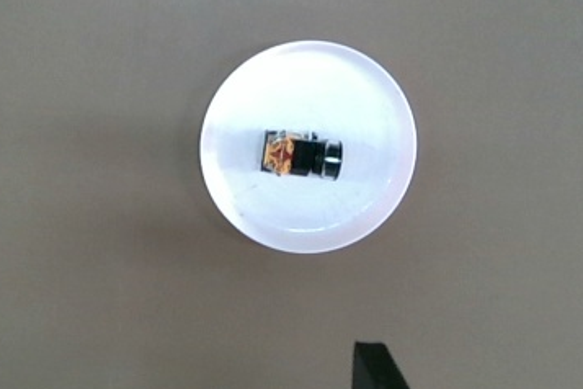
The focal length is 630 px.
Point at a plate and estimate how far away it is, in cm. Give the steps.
Pixel: (302, 87)
Edges: (200, 147), (415, 147)
Apparent span = 415 - 200 = 215 px
Real span: about 18.5 cm
Depth = focal length * real span / apparent span = 630 * 18.5 / 215 = 54.2 cm
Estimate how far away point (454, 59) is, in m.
0.545
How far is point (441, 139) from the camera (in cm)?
55.6
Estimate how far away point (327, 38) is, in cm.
54.4
